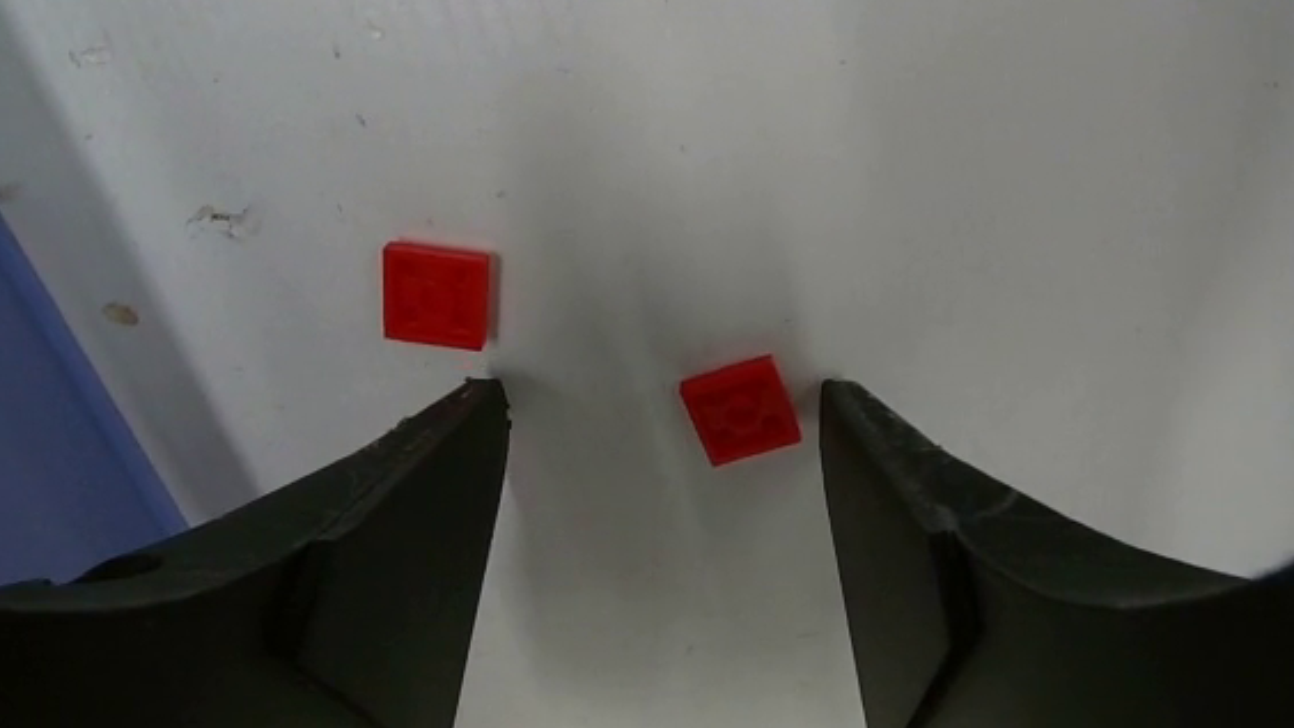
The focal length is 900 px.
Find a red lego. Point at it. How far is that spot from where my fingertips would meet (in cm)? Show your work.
Where the fingertips would meet: at (655, 402), depth ~ 14.9 cm
Red lego: at (735, 407), depth ~ 14.8 cm
Forward = object depth - fingertip depth = 14.8 - 14.9 = -0.1 cm
Right of the fingertips ~ 1.3 cm
Down from the fingertips ~ 0.1 cm
Total distance = sqrt(forward**2 + right**2 + down**2) = sqrt((-0.1)**2 + 1.3**2 + 0.1**2) = 1.3 cm
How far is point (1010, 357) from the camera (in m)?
0.145
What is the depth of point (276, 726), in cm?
7.1
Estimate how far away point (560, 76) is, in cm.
12.9
